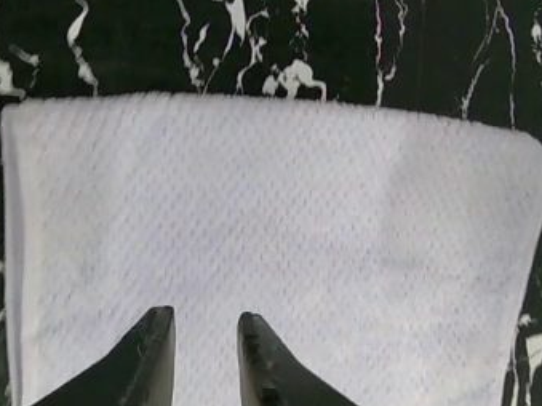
The distance from the camera to the towel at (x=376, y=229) comes out to 28.8 cm.
To be in line with the towel, the fingertips should slide 7.6 cm right.
